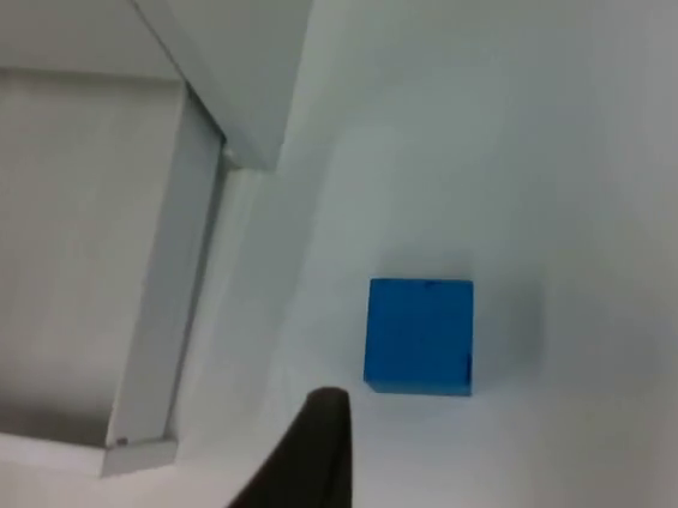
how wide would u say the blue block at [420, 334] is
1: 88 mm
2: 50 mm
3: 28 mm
2
